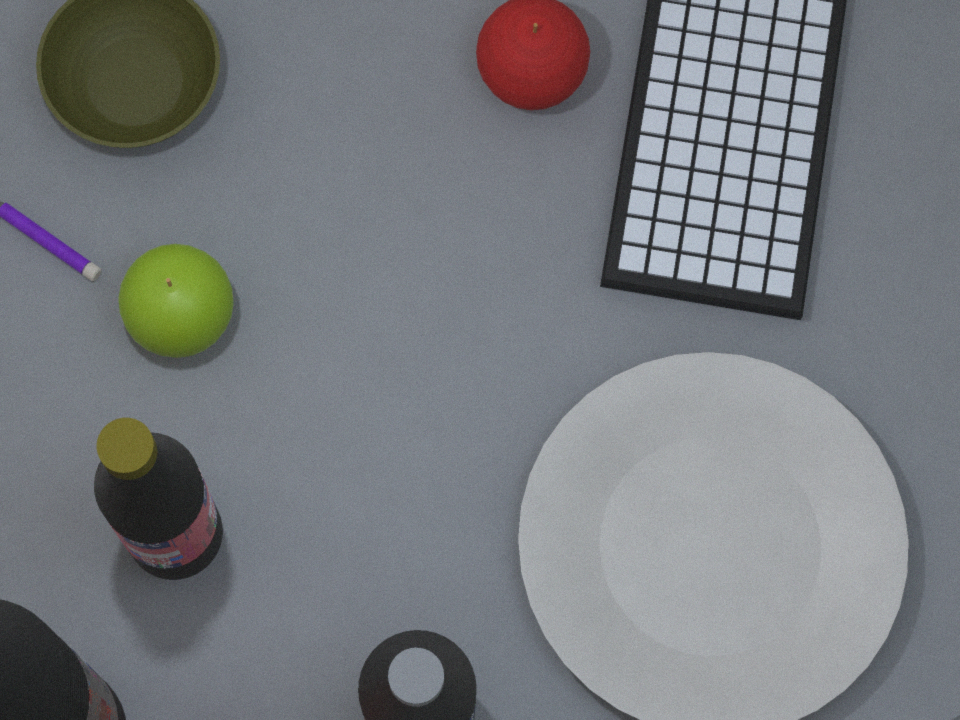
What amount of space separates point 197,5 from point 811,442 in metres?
0.483

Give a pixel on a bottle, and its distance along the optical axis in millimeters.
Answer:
(417,679), 1247 millimeters

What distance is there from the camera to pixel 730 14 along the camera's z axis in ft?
5.010

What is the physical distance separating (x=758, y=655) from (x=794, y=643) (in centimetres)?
2.3

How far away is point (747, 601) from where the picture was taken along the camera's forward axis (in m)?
1.435

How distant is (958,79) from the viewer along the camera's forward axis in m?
1.535

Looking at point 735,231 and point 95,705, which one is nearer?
point 95,705

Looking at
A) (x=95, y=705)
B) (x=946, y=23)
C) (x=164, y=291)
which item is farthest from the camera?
(x=946, y=23)

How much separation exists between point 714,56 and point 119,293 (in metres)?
0.416

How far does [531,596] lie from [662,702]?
0.333 feet

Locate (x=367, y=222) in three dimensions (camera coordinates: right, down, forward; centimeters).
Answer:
(-7.3, -8.9, 150.3)

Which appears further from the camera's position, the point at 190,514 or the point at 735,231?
the point at 735,231

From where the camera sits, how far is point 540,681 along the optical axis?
1.424 m

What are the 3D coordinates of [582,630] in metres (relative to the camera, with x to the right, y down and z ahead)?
(0.063, 0.165, 1.418)

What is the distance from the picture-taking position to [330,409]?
1468 millimetres

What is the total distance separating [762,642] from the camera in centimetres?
142.8

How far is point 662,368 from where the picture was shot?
1.458 m

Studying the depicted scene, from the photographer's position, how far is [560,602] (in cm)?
142.1
